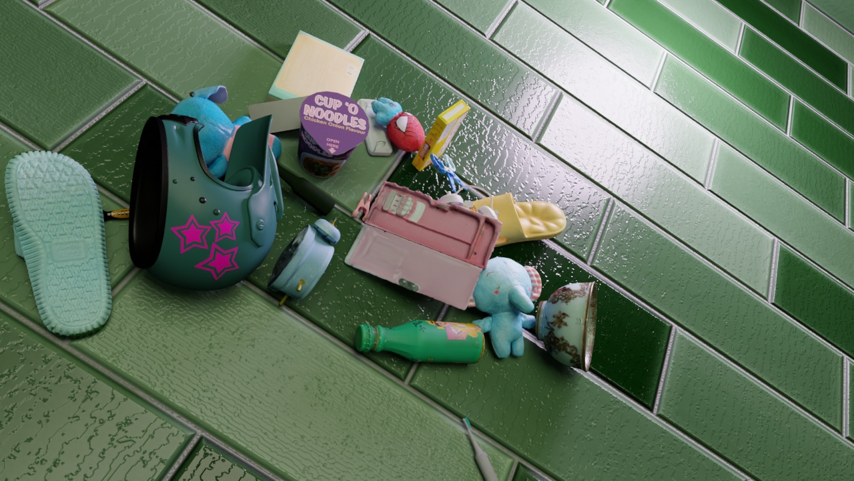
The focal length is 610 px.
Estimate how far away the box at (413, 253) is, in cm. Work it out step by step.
Edge pixels: (352, 214), (486, 265)
True size parallel to the image plane ≈ 25.1 cm
Size in the image = √((486 − 352)² + (265 − 214)²) = 143 px
Distance = focal length × true size ÷ size in the image = 610 × 25.1 ÷ 143 = 107.1 cm
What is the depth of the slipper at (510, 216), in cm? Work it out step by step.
Edge pixels: (465, 202), (565, 226)
True size parallel to the image plane ≈ 20.3 cm
Size in the image = √((565 − 465)² + (226 − 202)²) = 103 px
Distance = focal length × true size ÷ size in the image = 610 × 20.3 ÷ 103 = 120.2 cm
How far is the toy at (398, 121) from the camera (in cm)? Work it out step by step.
Edge pixels: (378, 98), (418, 150)
True size parallel to the image plane ≈ 13.0 cm
Size in the image = √((418 − 378)² + (150 − 98)²) = 66 px
Distance = focal length × true size ÷ size in the image = 610 × 13.0 ÷ 66 = 120.2 cm
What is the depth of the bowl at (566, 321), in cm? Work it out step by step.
Edge pixels: (584, 282), (584, 371)
True size parallel to the image plane ≈ 16.0 cm
Size in the image = 371 − 282 = 89 px
Distance = focal length × true size ÷ size in the image = 610 × 16.0 ÷ 89 = 109.7 cm
